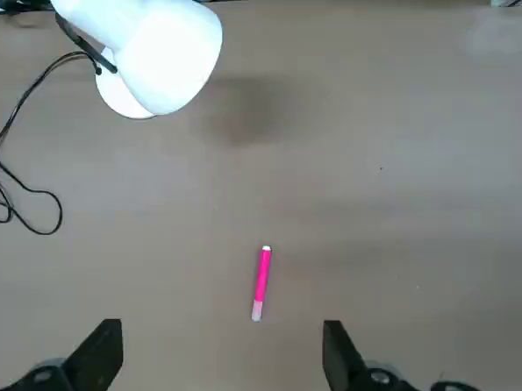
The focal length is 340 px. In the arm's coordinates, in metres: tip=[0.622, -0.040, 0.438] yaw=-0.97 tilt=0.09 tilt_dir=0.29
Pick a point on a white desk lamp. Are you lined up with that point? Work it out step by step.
White desk lamp: at (149, 53)
Spot straight below the gripper: (235, 234)
Error right in the picture ≈ -0.070 m
Error up in the picture ≈ 0.185 m
Picture right, in the arm's axes = (cos(yaw), sin(yaw)) = (cos(-0.97), sin(-0.97)) = (0.565, -0.825)
Picture up, in the arm's axes = (-sin(yaw), cos(yaw)) = (0.825, 0.565)
Move = error right × picture right + error up × picture up = -0.070 × (0.565, -0.825) + 0.185 × (0.825, 0.565) = (0.113, 0.162) m
Target = tip + move = (0.622, -0.040) + (0.113, 0.162) = (0.735, 0.122) m
Distance to move = √(0.113² + 0.162²) = 0.198 m
Lined up (within 0.02 m)? 0.198 ≥ 0.02, so no
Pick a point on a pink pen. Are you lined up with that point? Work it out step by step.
Pink pen: at (261, 282)
Spot straight below the gripper: (235, 234)
Error right in the picture ≈ 0.045 m
Error up in the picture ≈ -0.083 m
Picture right, in the arm's axes = (cos(yaw), sin(yaw)) = (cos(-0.97), sin(-0.97)) = (0.565, -0.825)
Picture up, in the arm's axes = (-sin(yaw), cos(yaw)) = (0.825, 0.565)
Move = error right × picture right + error up × picture up = 0.045 × (0.565, -0.825) + (-0.083) × (0.825, 0.565) = (-0.043, -0.084) m
Target = tip + move = (0.622, -0.040) + (-0.043, -0.084) = (0.579, -0.124) m
Distance to move = √((-0.043)² + (-0.084)²) = 0.094 m
Lined up (within 0.02 m)? 0.094 ≥ 0.02, so no
